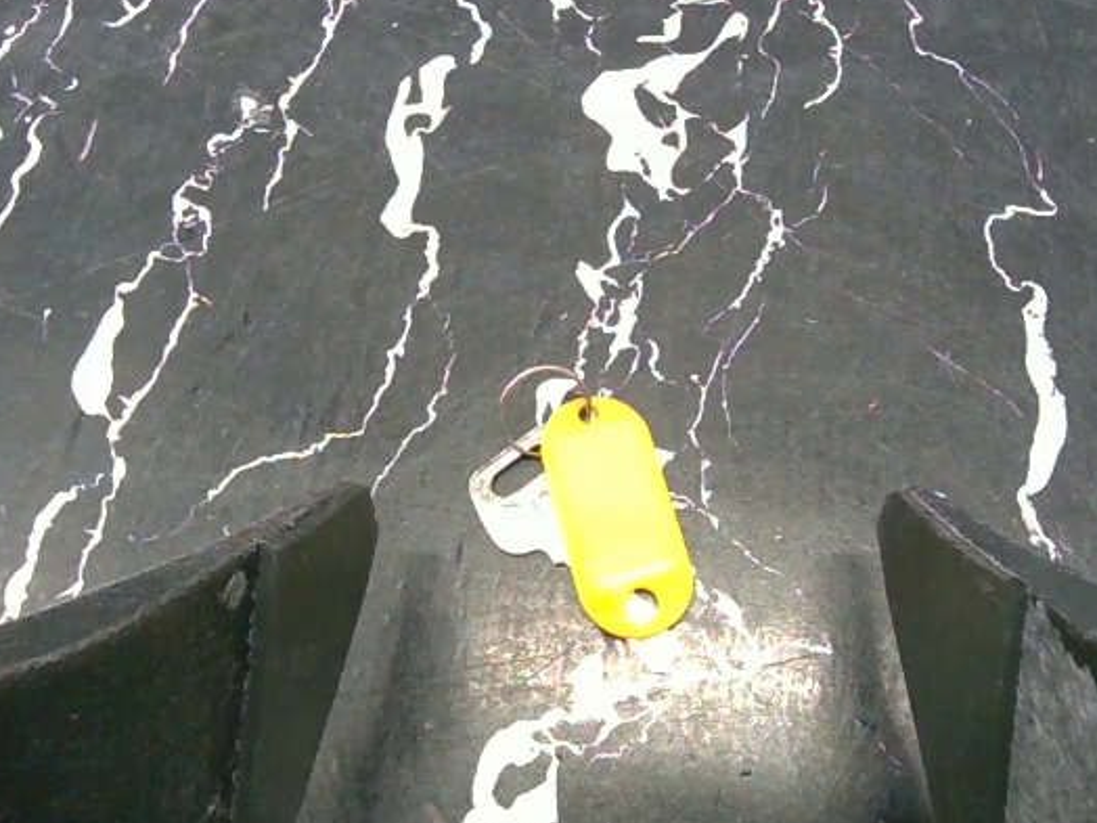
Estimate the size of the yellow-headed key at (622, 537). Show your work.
Actual size ≈ 4.8 cm
Endpoints: (583, 401), (650, 635)
Size in pixels = √((650 − 583)² + (635 − 401)²) = 243 px
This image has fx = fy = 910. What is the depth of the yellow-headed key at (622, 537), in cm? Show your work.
Depth = focal length × actual size / size in pixels = 910 × 4.8 / 243 = 18.0 cm
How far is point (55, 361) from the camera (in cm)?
19.2
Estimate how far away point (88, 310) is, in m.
0.197
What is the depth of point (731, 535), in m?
0.177
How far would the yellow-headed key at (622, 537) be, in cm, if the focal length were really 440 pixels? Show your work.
Depth = focal length × actual size / size in pixels = 440 × 4.8 / 243 = 8.7 cm
